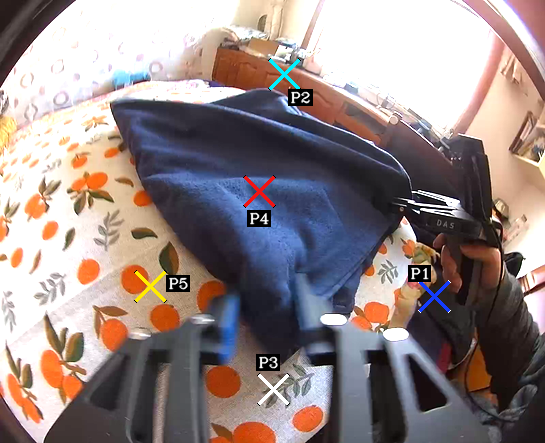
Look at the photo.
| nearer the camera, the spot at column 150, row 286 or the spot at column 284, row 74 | The spot at column 150, row 286. |
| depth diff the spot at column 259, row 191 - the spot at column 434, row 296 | -28.5 cm. |
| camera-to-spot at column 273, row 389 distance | 10.2 cm. |
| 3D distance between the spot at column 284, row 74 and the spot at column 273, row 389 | 167.4 cm. |
